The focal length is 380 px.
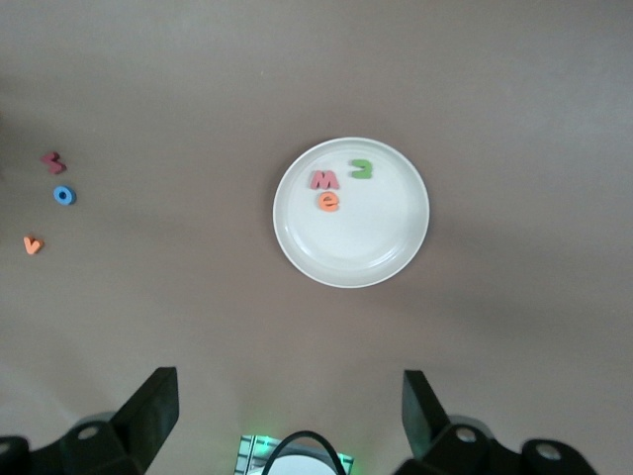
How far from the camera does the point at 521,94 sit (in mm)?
454

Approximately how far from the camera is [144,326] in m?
0.587

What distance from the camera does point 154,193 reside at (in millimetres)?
519

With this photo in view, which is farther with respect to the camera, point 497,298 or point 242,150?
point 497,298

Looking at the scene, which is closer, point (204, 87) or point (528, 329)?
point (204, 87)

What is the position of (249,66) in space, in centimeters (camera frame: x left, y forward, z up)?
(8.4, 46.1, 20.8)

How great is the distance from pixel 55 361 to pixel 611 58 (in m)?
0.886

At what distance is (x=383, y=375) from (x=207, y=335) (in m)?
0.278

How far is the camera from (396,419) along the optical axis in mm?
616

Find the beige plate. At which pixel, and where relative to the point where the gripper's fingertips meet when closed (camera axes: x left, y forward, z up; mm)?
(395, 247), offset (-113, 352, 48)

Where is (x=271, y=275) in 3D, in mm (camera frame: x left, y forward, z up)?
(68, 548, -52)

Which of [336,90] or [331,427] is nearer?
[336,90]

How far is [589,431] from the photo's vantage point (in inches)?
23.71

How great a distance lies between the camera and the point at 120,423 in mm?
113

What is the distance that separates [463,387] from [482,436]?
1.792 feet

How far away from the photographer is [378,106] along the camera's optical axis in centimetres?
46.8

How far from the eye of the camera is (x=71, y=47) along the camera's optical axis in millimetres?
465

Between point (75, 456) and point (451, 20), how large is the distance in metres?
0.502
